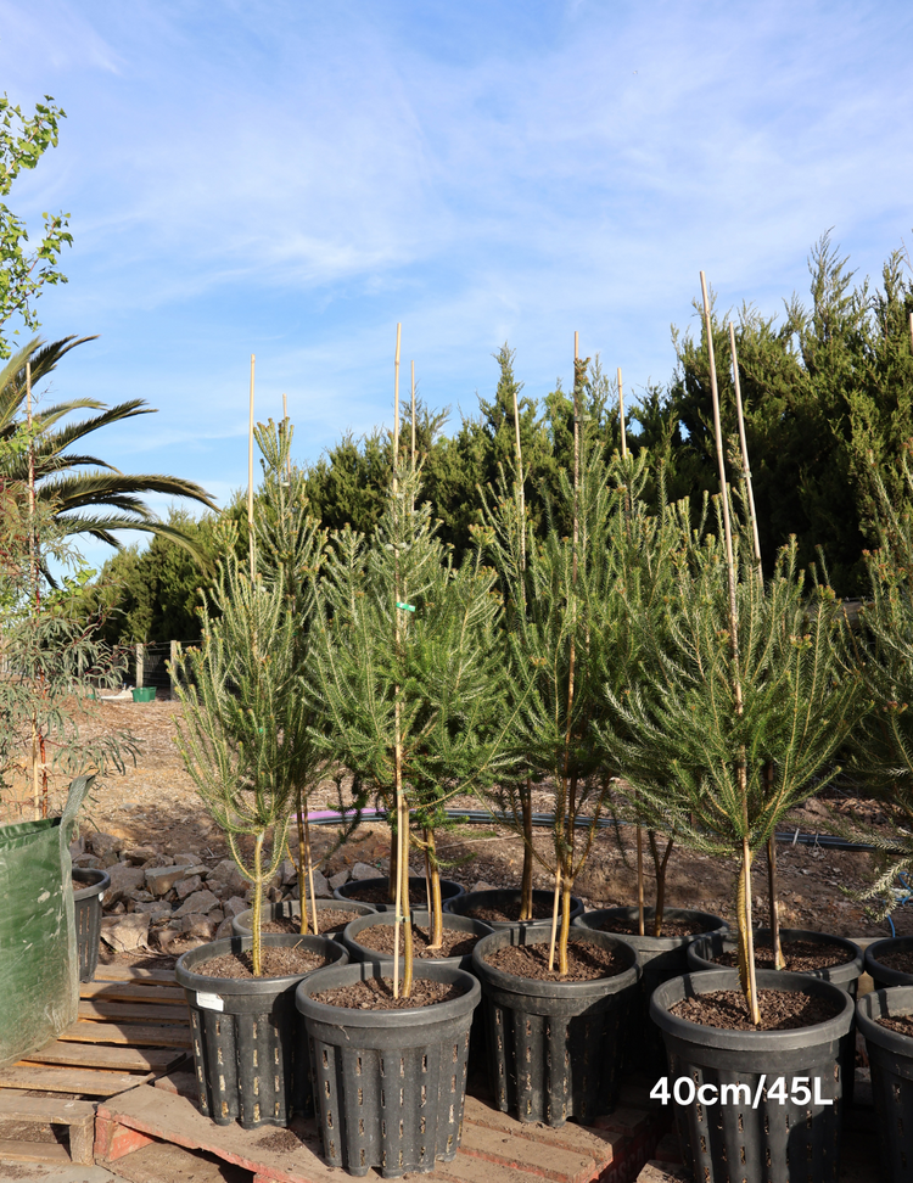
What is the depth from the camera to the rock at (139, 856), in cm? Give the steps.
Edges: (120, 856), (157, 854)
Physical span across the view ≈ 27.0 cm
Apparent span = √((157 - 120)² + (856 - 854)²) = 37 px
Focal length ≈ 890 px
Distance from the camera = focal length · physical span / apparent span = 890 · 27.0 / 37 = 649.5 cm
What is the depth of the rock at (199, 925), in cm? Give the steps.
Edges: (180, 922), (218, 926)
Physical span across the view ≈ 21.8 cm
Apparent span = √((218 - 180)² + (926 - 922)²) = 38 px
Distance from the camera = focal length · physical span / apparent span = 890 · 21.8 / 38 = 510.6 cm
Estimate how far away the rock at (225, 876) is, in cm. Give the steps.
Edges: (216, 865), (243, 895)
Physical span across the view ≈ 27.2 cm
Apparent span = √((243 - 216)² + (895 - 865)²) = 40 px
Distance from the camera = focal length · physical span / apparent span = 890 · 27.2 / 40 = 605.2 cm
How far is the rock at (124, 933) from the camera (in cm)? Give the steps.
Edges: (100, 933), (148, 933)
Physical span across the view ≈ 27.5 cm
Apparent span = 148 - 100 = 48 px
Distance from the camera = focal length · physical span / apparent span = 890 · 27.5 / 48 = 509.9 cm
